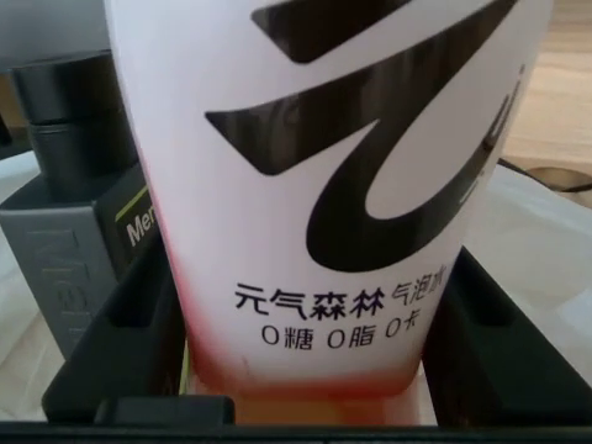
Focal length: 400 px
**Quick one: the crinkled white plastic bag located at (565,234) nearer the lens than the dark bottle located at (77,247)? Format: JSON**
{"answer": false}

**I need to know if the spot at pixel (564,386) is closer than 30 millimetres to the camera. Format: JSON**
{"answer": false}

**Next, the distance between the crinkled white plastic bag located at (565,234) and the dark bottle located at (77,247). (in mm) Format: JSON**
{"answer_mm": 273}

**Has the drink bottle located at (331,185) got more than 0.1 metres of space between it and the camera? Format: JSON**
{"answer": false}

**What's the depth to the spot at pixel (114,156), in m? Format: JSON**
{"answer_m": 0.13}

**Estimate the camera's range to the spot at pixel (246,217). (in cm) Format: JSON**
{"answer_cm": 6}

